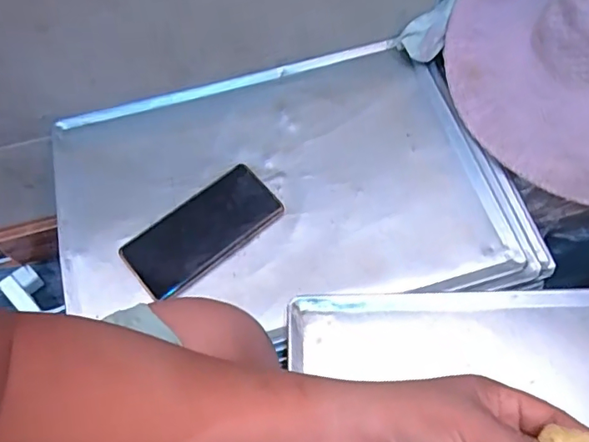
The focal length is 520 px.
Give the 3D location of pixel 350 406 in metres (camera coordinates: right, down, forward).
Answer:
(0.031, 0.101, 0.281)

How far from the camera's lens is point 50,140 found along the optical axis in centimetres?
63.2

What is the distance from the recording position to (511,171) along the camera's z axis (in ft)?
1.801

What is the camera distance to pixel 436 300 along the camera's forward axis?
1.512ft

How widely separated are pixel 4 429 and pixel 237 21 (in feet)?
1.454

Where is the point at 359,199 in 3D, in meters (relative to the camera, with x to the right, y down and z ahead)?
(0.072, -0.023, 0.564)

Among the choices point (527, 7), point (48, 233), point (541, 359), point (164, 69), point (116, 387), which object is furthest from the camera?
point (48, 233)

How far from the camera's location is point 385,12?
1.939 ft

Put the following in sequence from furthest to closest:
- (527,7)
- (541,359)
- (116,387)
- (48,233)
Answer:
(48,233) → (527,7) → (541,359) → (116,387)

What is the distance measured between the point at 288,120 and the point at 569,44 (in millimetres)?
299

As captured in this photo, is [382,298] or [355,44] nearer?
[382,298]

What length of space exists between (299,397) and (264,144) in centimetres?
35.2

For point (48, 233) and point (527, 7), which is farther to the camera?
point (48, 233)

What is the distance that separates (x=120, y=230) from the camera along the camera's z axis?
0.543 meters

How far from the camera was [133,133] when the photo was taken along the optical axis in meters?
0.607

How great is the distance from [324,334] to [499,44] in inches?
14.33

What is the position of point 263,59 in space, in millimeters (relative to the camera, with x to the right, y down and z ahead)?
(-37, -192, 612)

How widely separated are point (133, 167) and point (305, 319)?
0.272 m

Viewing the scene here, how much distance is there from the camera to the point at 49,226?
0.763m

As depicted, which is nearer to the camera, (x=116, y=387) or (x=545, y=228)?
(x=116, y=387)

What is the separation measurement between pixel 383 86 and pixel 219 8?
20.5cm

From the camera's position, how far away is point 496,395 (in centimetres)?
29.0

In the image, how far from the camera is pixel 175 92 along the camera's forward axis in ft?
2.024
